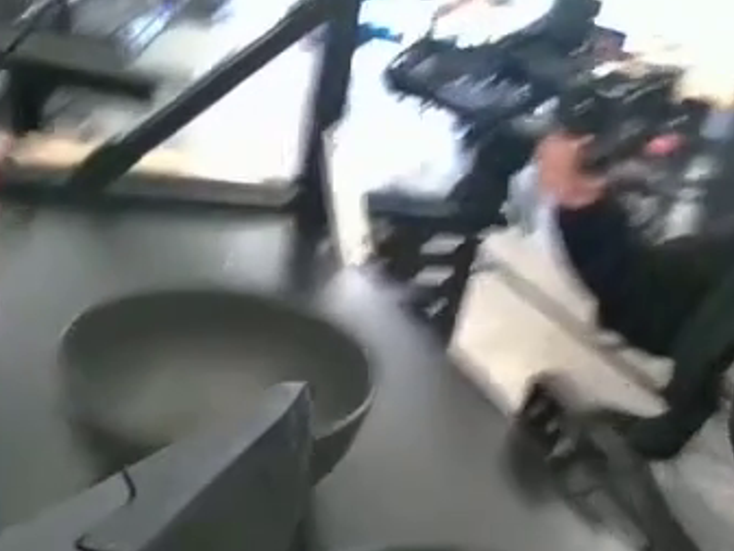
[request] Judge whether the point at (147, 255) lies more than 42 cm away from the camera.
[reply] yes
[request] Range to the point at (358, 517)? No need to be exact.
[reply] 38 cm
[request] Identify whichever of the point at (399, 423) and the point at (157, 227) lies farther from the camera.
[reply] the point at (157, 227)
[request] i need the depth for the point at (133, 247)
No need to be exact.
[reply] 63 cm
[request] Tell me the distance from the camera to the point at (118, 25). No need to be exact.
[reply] 112 cm
